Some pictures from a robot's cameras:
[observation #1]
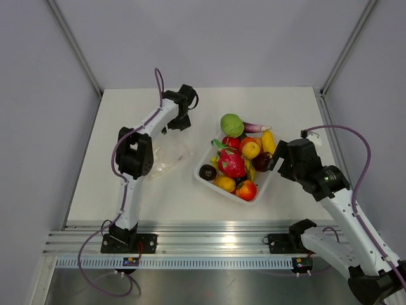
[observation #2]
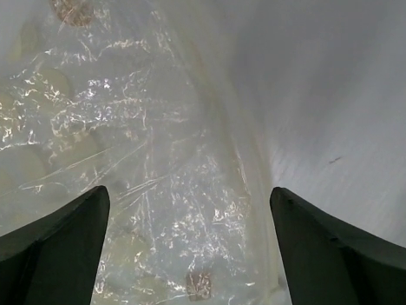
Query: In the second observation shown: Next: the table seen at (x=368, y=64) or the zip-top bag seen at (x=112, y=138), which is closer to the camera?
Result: table
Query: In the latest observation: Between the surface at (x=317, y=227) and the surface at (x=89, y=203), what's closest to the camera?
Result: surface at (x=317, y=227)
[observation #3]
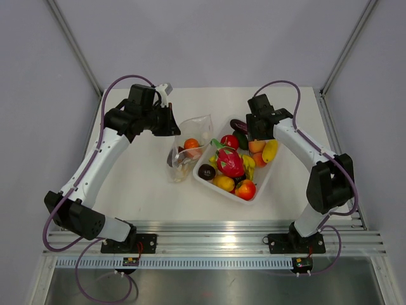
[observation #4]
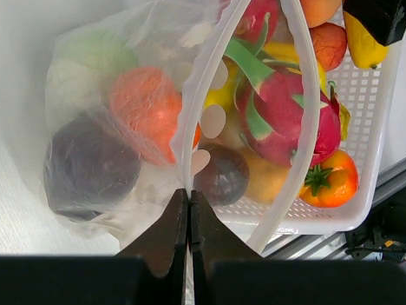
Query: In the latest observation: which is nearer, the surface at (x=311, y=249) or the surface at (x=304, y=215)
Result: surface at (x=304, y=215)
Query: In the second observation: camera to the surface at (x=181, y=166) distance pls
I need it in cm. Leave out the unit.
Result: 21.9
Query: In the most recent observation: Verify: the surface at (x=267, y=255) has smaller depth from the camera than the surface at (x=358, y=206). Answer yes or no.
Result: No
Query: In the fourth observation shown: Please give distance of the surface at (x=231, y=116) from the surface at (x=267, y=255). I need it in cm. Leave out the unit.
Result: 27.0
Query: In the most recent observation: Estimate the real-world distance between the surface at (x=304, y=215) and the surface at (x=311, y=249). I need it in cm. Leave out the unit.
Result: 16.9
